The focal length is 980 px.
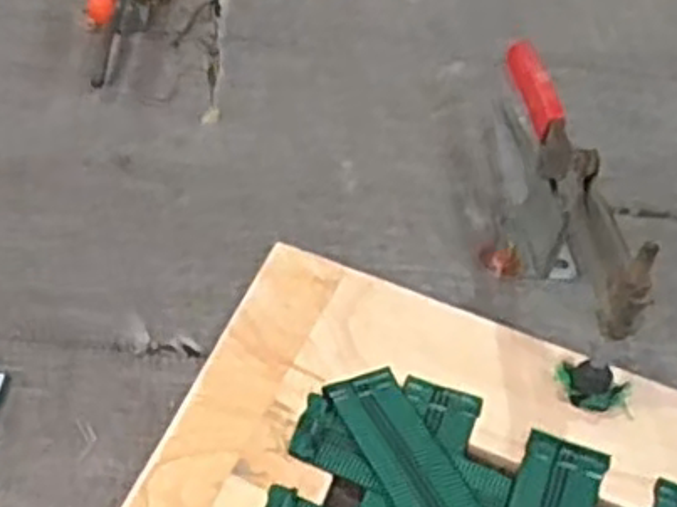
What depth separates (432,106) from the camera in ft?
2.744

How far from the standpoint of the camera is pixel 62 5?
2.865 feet

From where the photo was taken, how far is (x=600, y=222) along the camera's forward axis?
2.058ft

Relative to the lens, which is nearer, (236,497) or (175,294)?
(236,497)

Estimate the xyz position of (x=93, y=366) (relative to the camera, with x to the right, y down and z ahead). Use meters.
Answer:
(-0.155, 0.071, 0.601)

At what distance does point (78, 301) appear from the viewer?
636mm

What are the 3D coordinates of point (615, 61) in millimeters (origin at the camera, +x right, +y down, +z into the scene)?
(247, -173, 927)

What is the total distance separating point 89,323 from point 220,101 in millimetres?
257

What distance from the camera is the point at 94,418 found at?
1.893 ft

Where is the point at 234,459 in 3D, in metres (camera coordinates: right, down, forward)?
(-0.061, 0.118, 0.555)

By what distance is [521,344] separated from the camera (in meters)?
0.640

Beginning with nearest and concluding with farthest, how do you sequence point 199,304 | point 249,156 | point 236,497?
point 236,497
point 199,304
point 249,156

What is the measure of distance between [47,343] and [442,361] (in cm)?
25.0

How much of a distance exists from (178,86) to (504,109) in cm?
26.7

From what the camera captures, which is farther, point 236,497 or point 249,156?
point 249,156

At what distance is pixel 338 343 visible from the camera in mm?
626

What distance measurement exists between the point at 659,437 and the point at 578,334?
92 mm

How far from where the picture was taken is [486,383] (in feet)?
2.036

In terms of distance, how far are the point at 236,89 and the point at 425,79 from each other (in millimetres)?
166

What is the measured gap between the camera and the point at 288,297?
64.5 centimetres

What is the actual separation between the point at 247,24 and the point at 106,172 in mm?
230

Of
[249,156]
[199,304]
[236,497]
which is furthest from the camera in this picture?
[249,156]
